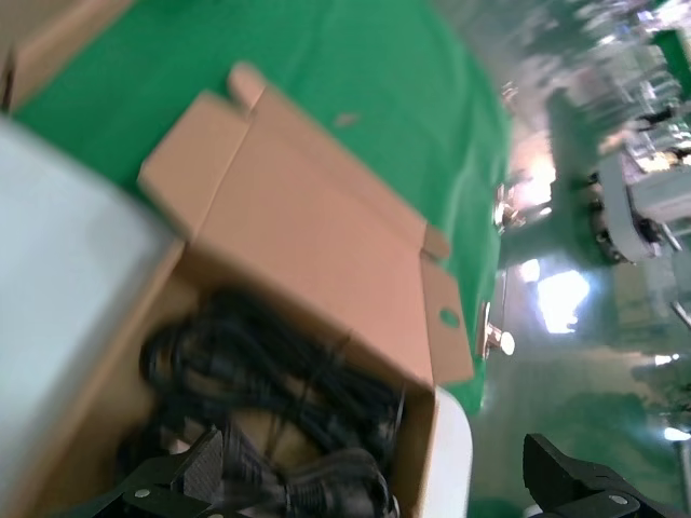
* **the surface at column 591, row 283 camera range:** 284.4 cm
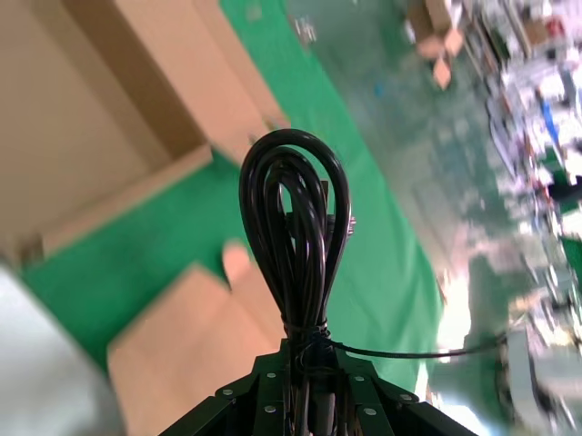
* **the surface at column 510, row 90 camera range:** 505.5 cm
